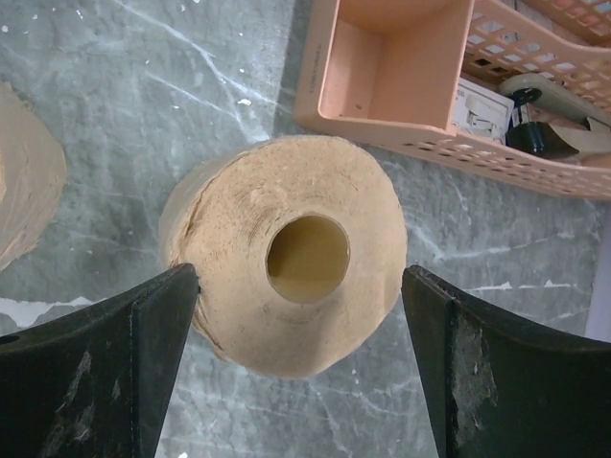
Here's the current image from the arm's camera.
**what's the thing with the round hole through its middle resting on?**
the paper roll is resting on a grey marble-patterned surface.

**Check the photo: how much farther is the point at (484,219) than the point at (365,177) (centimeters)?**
18.7 cm

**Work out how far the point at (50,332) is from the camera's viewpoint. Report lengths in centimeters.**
7.7 cm

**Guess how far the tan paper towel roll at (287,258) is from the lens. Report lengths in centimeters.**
19.2 cm

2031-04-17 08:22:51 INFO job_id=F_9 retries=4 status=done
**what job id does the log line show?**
F_9

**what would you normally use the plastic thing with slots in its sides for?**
holding and organizing small items

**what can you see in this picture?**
there are two tan paper rolls, a peach plastic bin and basket with some small things inside, a grey marbled surface and two dark gripper fingers.

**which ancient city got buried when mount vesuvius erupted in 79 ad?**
pompeii was buried by that eruption, along with nearby herculaneum.

